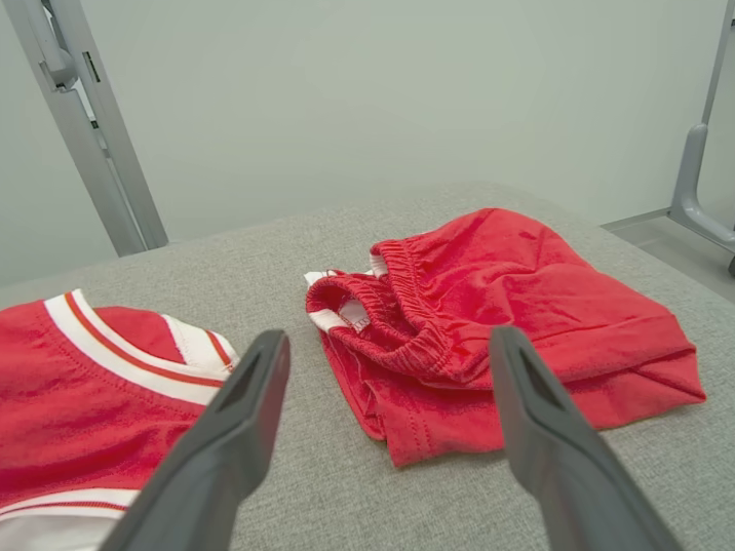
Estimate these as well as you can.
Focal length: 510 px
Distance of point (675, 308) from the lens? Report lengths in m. approximately 0.310 meters
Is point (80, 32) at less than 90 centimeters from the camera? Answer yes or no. yes
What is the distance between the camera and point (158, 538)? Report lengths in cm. approximately 6.1 centimeters
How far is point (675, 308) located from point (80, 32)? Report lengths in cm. approximately 68.5 centimeters
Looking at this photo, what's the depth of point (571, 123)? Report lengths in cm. approximately 87.3 centimeters
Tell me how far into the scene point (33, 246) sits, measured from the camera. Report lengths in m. approximately 0.690 meters
